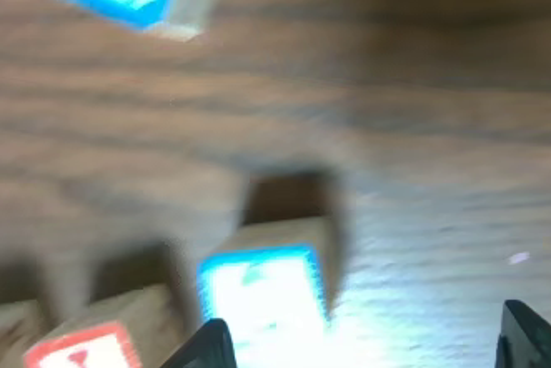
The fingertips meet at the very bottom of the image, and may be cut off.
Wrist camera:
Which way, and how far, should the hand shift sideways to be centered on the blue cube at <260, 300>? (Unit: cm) left 2.3
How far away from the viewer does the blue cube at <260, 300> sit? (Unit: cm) 13.9
